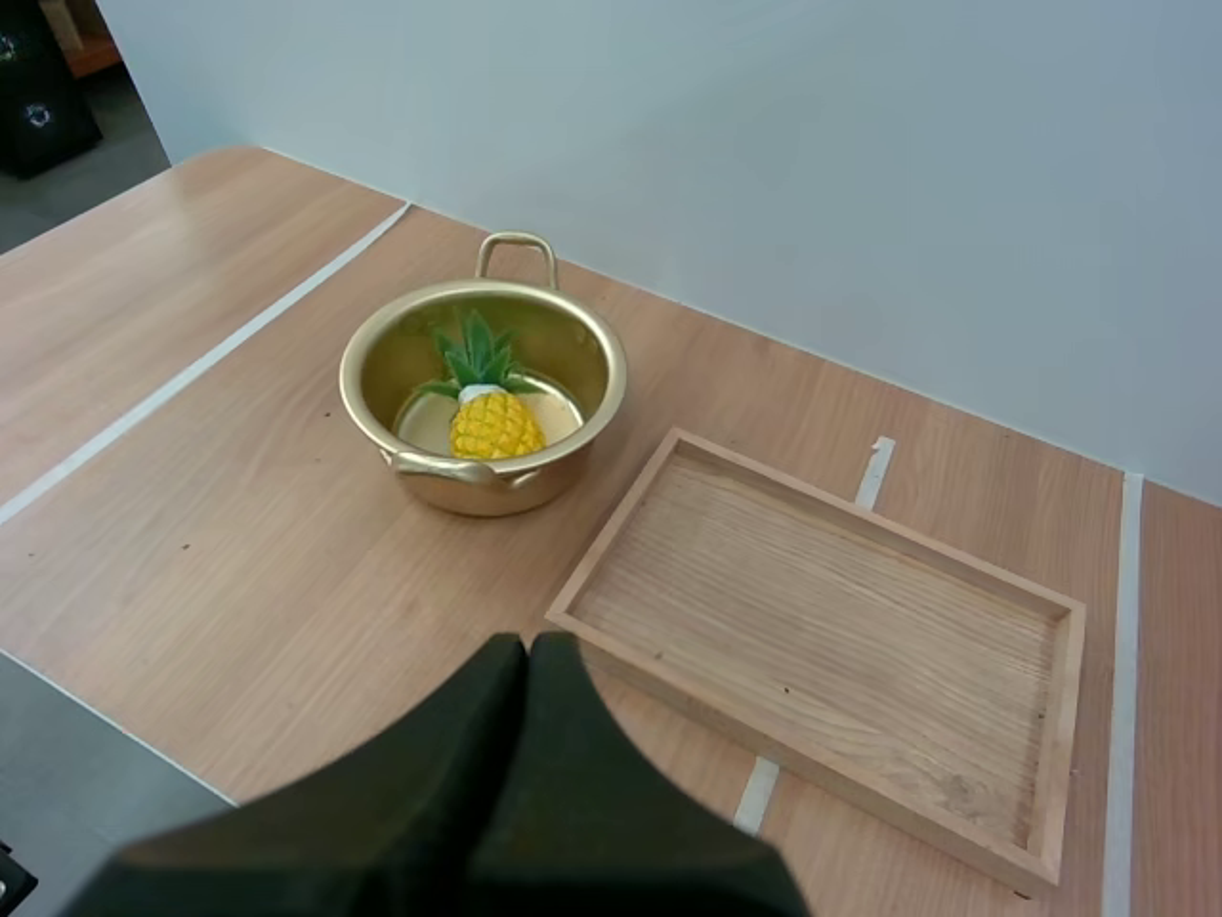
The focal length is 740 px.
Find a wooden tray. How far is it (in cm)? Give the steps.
Pixel: (884, 663)
Edges: (611, 517), (1069, 757)
Size in pixels = sqrt((1069 - 611)**2 + (757 - 517)**2) = 517 px
Real size ~ 26.0 cm
Depth = focal length * real size / size in pixels = 740 * 26.0 / 517 = 37.2 cm
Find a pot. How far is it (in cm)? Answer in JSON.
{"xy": [569, 352], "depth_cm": 48.7}
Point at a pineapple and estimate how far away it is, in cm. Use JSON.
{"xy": [493, 425], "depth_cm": 42.5}
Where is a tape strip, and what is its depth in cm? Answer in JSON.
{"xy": [757, 793], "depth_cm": 35.7}
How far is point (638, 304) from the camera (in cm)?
59.4
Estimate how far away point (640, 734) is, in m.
0.372
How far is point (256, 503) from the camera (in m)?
0.444
